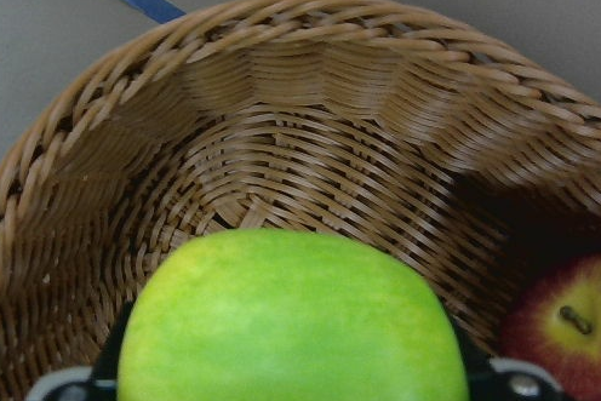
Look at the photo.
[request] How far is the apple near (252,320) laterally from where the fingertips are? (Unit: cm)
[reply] That's 0.8 cm to the left.
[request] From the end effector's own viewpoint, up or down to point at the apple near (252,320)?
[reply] That's a move up.
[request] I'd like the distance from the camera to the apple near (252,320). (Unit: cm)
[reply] Depth: 13.9 cm.
